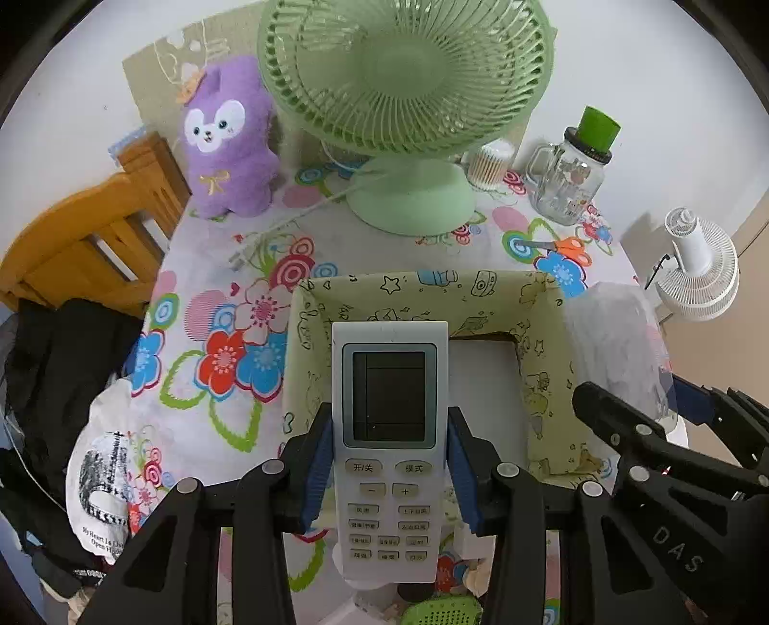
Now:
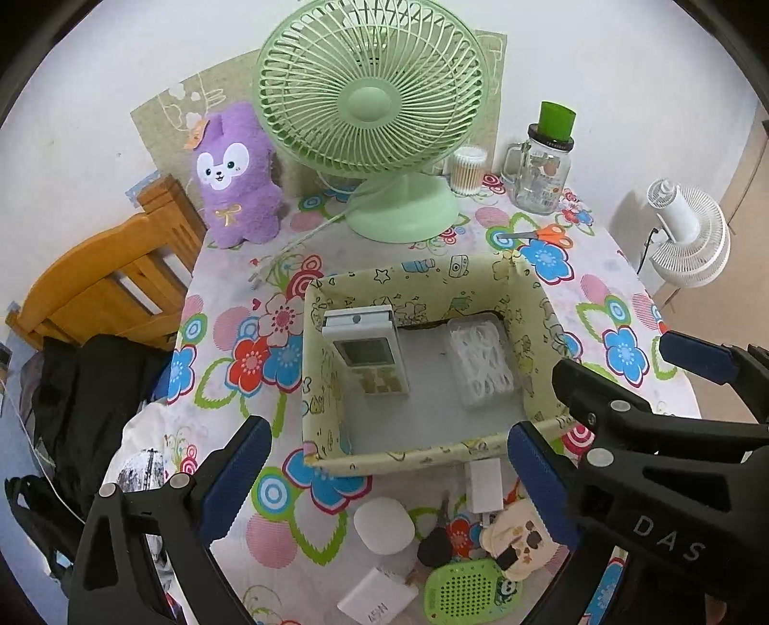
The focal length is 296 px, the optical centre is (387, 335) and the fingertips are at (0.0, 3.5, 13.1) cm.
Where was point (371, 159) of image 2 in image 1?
[392, 136]
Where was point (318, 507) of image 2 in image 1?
[294, 534]
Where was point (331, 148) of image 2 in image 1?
[344, 116]
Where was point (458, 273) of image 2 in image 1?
[481, 292]
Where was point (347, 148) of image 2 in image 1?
[364, 119]
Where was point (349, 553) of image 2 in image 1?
[325, 582]
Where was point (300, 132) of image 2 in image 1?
[309, 92]
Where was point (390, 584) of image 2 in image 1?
[367, 618]
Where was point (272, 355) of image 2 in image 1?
[248, 354]
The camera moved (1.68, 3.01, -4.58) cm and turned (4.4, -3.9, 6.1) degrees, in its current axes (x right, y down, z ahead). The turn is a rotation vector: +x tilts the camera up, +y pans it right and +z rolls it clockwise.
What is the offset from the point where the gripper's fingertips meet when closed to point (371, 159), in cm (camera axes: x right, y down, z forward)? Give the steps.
Same point in image 1: (392, 136)
Lens distortion: noticeable, but triangulation still works here
Without the rotation = (392, 136) rotated by (-4.4, 3.9, -6.1) degrees = (392, 167)
Parallax in x = 392 - 371 = 21 px
Pixels from centre = 392 - 387 = 5 px
Depth = (focal length * move right - pixels from centre * move ahead) / parallax = (296 * 1.68 - 5 * (-4.58)) / 21 = (497.28 - (-22.9)) / 21 = 520.18 / 21 = 24.8 cm
Right of the camera ~ -1.5 cm
Down from the camera ~ -16.9 cm
Offset = (right, down, depth) - fingertips = (-1.5, -16.9, 24.8) - (0.0, 3.5, 13.1) = (-1.5, -20.4, 11.7) cm
Between the fingers? no
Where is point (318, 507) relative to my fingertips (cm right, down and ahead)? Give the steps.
Same point in image 1: (294, 534)
Lens distortion: too large to triangulate
Depth by eye ~ 23.7 cm
Right of the camera ~ -6.4 cm
Down from the camera ~ 16.1 cm
Offset = (right, down, depth) - fingertips = (-6.4, 16.1, 23.7) - (0.0, 3.5, 13.1) = (-6.4, 12.6, 10.6) cm
Between the fingers? no
